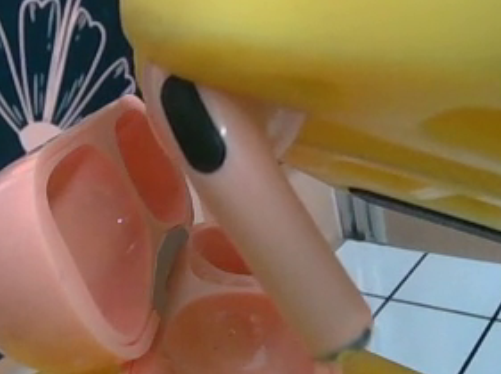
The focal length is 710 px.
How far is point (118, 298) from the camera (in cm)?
7.1
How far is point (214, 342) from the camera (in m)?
0.069
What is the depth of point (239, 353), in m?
0.069
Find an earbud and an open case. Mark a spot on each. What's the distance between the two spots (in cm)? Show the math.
Earbud: at (264, 234), depth ≈ 5.2 cm
Open case: at (41, 268), depth ≈ 5.9 cm
Offset across the image ≈ 1.9 cm
Depth offset = 5.9 − 5.2 = 0.7 cm
Distance = √(offset across the image² + depth offset²) = √(1.9² + 0.7²) = 2.0 cm
